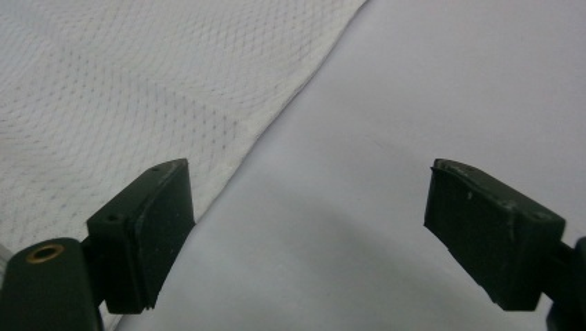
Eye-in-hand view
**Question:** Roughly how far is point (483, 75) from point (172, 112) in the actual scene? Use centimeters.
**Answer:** 18 cm

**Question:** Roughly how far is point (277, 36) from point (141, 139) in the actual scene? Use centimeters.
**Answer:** 10 cm

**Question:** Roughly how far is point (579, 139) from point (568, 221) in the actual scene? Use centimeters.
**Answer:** 5 cm

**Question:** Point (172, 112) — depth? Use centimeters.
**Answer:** 17 cm

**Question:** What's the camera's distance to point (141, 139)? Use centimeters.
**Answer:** 16 cm

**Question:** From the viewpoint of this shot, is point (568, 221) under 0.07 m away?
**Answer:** no

